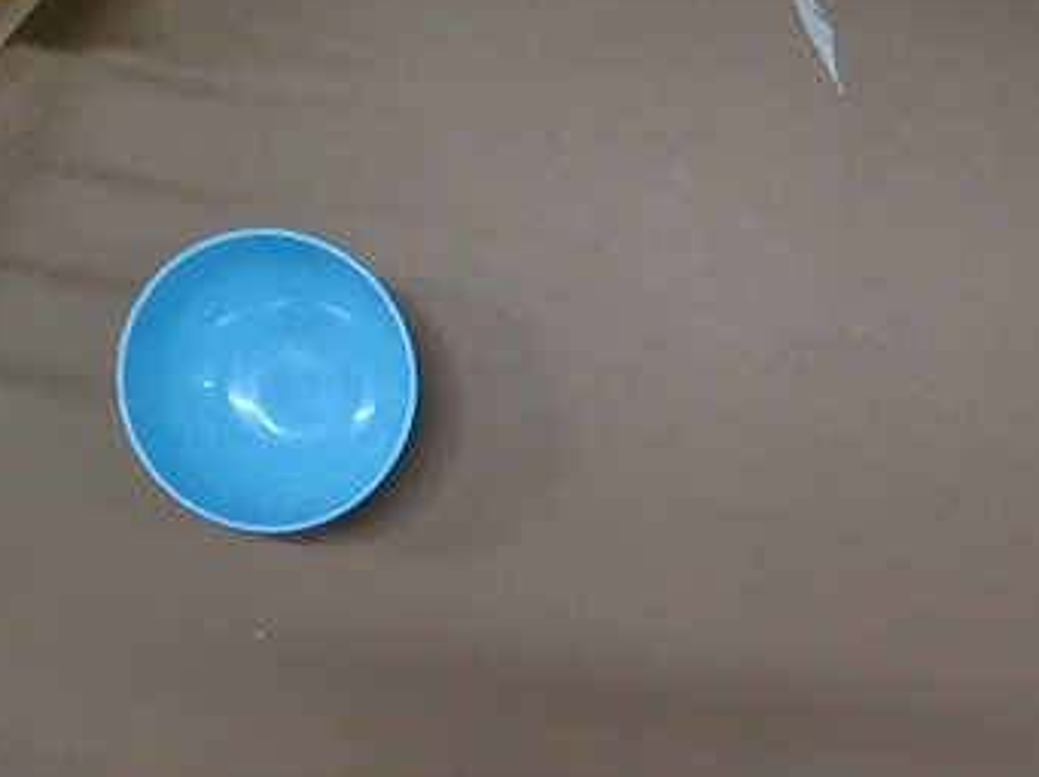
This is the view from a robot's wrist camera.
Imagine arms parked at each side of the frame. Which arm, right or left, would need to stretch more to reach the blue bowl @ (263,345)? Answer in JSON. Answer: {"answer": "right"}
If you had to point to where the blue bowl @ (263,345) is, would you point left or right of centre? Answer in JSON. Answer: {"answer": "left"}
